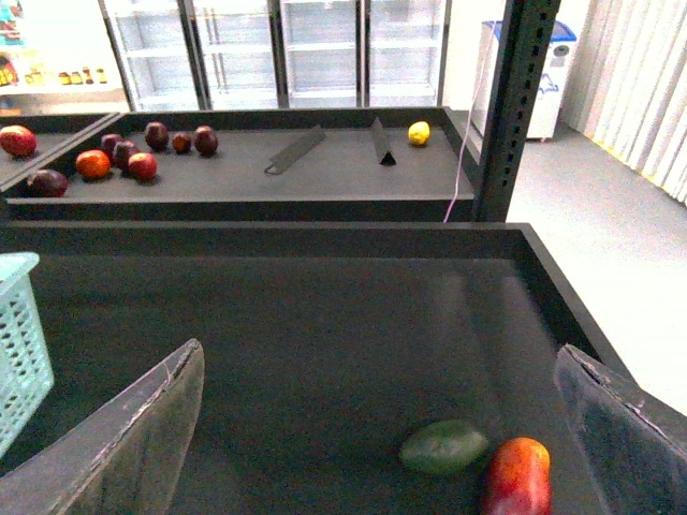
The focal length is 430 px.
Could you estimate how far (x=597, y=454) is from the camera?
86 mm

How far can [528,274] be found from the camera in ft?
2.509

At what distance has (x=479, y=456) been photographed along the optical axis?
0.463m

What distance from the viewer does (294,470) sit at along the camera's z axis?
485 millimetres

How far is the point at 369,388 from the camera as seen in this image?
22.85 inches

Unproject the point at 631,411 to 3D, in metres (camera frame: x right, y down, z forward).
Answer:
(0.052, 0.027, 0.076)

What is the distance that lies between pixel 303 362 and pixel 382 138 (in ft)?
2.928

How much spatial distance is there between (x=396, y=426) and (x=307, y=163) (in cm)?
90.2

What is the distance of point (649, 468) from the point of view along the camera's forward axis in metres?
0.072

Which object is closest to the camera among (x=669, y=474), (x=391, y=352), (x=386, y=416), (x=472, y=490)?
(x=669, y=474)

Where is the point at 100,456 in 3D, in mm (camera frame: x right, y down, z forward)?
(-37, 29, 64)

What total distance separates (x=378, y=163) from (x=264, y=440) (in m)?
0.908

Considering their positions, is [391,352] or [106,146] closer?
[391,352]

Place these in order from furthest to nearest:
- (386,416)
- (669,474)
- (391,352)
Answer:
(391,352), (386,416), (669,474)

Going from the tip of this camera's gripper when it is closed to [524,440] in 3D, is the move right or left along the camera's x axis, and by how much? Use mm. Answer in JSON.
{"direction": "right", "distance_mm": 190}

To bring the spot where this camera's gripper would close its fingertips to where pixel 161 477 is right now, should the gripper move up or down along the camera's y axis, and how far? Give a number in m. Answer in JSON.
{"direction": "down", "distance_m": 0.019}

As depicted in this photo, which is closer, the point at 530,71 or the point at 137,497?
the point at 137,497

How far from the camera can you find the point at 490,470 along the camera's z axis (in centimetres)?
44.2

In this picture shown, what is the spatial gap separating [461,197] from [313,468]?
612mm

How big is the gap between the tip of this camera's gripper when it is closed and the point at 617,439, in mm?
49

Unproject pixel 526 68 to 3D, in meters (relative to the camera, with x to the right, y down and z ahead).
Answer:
(0.285, -0.304, 0.662)

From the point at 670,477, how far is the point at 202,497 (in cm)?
49.7

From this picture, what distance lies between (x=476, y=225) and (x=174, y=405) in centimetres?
79.9

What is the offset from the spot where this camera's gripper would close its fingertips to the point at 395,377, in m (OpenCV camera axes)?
(0.065, 0.138, 0.498)

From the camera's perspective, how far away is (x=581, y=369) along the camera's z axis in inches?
3.52

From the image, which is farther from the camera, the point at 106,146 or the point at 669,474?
the point at 106,146

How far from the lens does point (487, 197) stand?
817 mm
